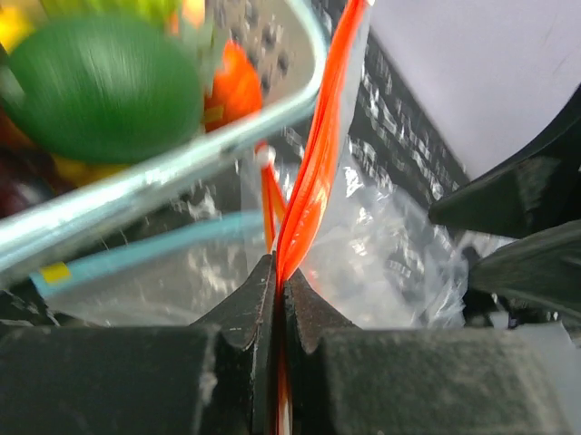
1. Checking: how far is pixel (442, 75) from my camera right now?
I'd estimate 65.6 cm.
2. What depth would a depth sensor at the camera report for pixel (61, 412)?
Looks like 2.9 cm.
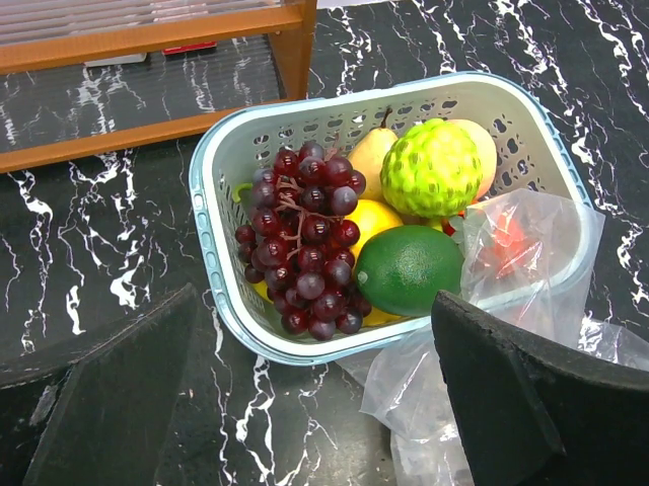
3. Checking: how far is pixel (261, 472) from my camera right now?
I'd estimate 39.0 cm.
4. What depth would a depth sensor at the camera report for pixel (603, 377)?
Looks like 6.8 cm.
